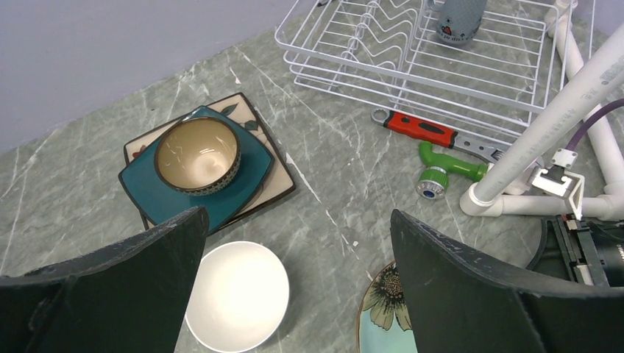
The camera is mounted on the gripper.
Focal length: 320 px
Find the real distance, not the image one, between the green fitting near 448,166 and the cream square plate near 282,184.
Roughly 9.3 inches
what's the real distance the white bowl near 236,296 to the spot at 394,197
Roughly 9.8 inches
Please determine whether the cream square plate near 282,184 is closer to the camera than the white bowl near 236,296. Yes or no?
No
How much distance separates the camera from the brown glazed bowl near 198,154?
Roughly 17.8 inches
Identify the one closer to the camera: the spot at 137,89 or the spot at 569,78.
The spot at 569,78
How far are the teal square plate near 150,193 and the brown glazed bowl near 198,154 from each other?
Roughly 3.3 inches
